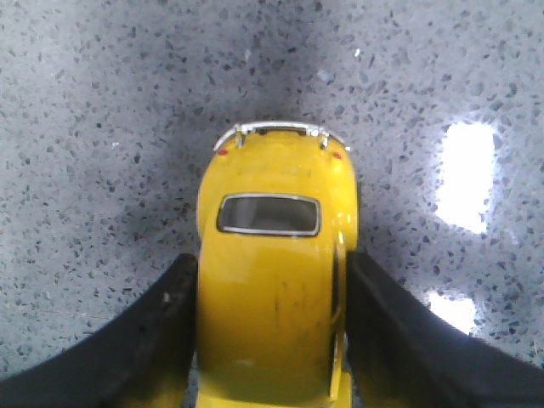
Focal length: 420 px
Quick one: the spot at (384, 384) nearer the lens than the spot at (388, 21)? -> yes
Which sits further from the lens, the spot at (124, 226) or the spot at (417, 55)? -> The spot at (124, 226) is farther.
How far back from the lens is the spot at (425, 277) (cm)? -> 12.7 centimetres.
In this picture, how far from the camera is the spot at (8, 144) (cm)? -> Approximately 14.7 centimetres.
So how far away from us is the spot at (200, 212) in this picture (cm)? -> 10.9 centimetres, roughly.
